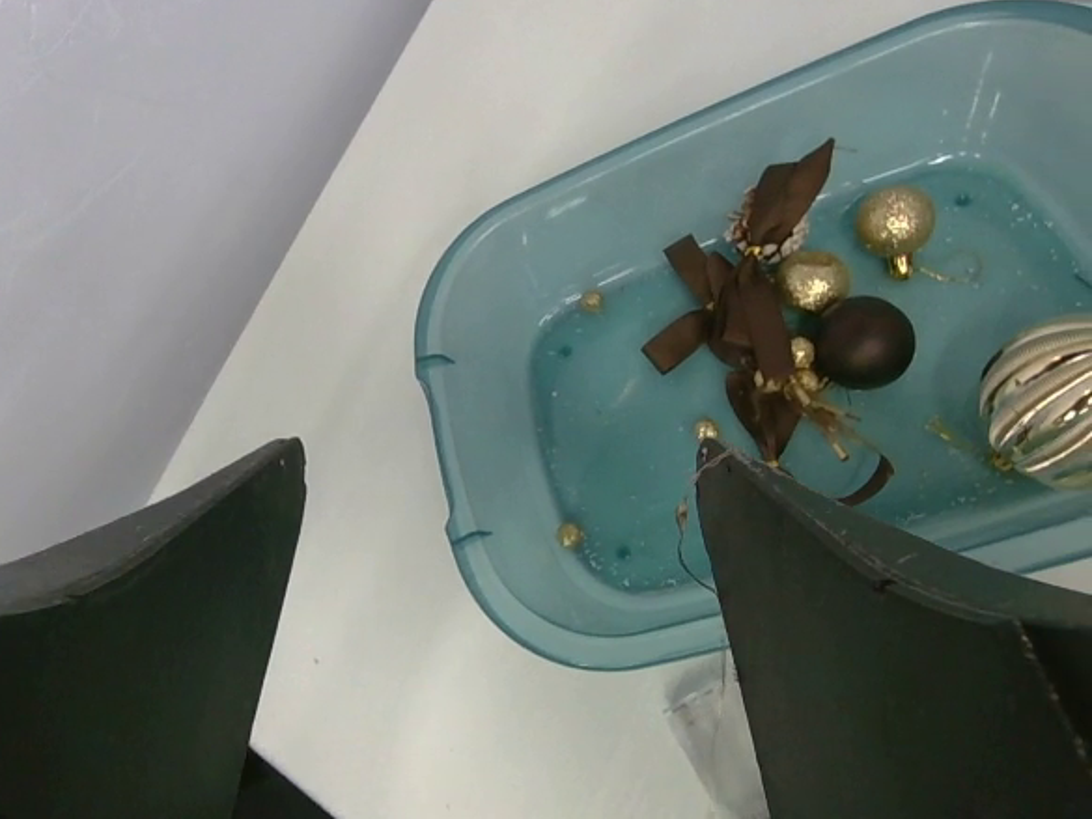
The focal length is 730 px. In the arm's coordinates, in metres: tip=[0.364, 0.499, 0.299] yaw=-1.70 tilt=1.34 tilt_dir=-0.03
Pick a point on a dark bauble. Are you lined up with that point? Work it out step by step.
Dark bauble: pixel (865, 342)
Spot straight below the gripper: (713, 607)
Gap right in the picture ≈ 0.093 m
Gap up in the picture ≈ 0.114 m
Picture right, in the arm's axes = (cos(yaw), sin(yaw)) = (cos(-1.70), sin(-1.70)) = (-0.129, -0.992)
Picture up, in the arm's axes = (-sin(yaw), cos(yaw)) = (0.992, -0.129)
Move = gap right × picture right + gap up × picture up = 0.093 × (-0.129, -0.992) + 0.114 × (0.992, -0.129) = (0.101, -0.107) m
Target = tip + move = (0.364, 0.499) + (0.101, -0.107) = (0.465, 0.392) m
Distance to move = √(0.101² + (-0.107)²) = 0.147 m
Lined up (within 0.02 m)? 0.147 ≥ 0.02, so no
